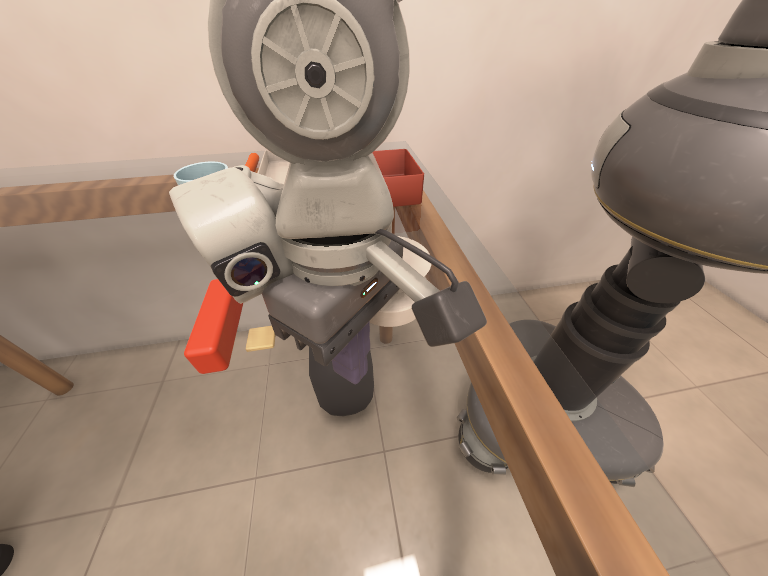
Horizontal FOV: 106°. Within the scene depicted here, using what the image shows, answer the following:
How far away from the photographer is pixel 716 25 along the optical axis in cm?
80.9

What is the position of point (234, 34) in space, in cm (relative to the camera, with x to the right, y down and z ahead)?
(-4.7, -8.0, 9.1)

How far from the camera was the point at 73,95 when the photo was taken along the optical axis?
0.67 meters

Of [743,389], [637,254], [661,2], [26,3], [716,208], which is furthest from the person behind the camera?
[743,389]

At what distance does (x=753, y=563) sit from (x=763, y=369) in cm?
77.9

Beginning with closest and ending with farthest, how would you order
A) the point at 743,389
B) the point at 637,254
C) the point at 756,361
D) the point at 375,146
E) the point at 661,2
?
the point at 375,146, the point at 637,254, the point at 661,2, the point at 743,389, the point at 756,361

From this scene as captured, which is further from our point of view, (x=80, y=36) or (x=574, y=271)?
(x=574, y=271)

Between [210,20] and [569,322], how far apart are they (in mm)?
744

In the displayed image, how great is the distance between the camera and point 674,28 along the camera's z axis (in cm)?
79.5

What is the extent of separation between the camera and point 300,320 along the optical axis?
0.16 m

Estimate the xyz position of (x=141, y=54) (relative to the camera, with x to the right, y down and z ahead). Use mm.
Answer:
(-538, -518, 640)

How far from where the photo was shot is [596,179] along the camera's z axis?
43.9 centimetres

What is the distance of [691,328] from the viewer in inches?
50.63

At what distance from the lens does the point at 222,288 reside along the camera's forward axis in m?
0.29

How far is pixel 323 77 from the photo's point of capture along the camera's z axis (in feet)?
0.32

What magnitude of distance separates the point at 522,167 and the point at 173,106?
1.04 meters

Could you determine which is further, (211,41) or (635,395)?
(635,395)

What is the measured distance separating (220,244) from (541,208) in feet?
4.09

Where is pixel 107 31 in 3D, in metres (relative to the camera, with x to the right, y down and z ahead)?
(-0.583, -0.540, 0.608)

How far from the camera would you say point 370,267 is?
169mm

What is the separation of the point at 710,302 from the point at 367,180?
2.04 meters

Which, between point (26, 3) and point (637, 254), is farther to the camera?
point (26, 3)

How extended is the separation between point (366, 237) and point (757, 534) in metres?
1.38
